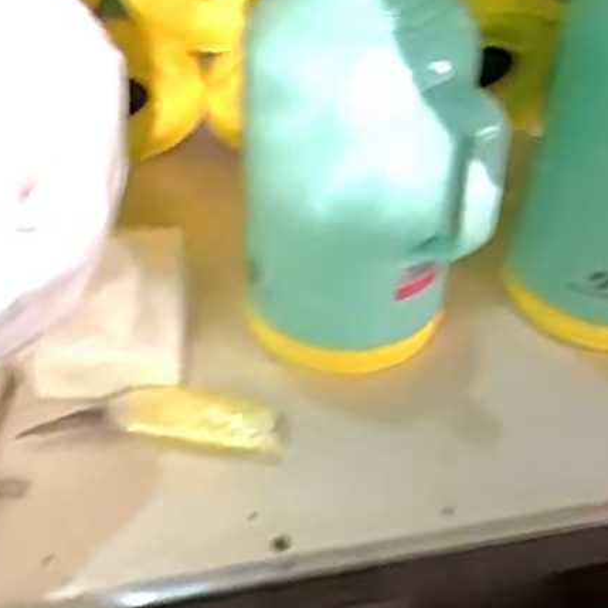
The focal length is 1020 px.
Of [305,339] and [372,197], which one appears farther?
[305,339]

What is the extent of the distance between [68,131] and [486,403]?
0.990ft

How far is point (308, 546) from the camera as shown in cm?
55.7

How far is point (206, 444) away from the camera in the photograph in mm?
597

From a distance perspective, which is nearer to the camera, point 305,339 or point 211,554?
point 211,554

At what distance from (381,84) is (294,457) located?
22.0 cm

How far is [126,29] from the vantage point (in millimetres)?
686

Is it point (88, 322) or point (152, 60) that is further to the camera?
point (152, 60)

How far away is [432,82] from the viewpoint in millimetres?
536

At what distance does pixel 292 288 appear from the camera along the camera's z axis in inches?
23.79

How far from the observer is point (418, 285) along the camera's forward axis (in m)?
0.60

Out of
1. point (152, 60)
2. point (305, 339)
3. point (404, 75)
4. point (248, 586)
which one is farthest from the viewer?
point (152, 60)

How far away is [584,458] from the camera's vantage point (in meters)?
0.61

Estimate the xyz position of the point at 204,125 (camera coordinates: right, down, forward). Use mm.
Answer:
(-74, -133, 761)

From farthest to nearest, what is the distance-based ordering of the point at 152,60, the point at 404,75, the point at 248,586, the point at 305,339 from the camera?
the point at 152,60 > the point at 305,339 > the point at 248,586 > the point at 404,75

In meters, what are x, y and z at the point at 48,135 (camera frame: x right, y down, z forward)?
(-0.133, -0.088, 0.533)

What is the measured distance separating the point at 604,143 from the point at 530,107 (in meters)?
0.15

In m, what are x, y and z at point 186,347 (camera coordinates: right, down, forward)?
(-0.073, 0.027, 0.639)

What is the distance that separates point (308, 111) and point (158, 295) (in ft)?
0.59

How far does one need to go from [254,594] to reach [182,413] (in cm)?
11.2

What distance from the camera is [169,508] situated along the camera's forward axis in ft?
1.88

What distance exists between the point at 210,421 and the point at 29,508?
111 millimetres

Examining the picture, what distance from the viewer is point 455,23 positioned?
0.54 metres
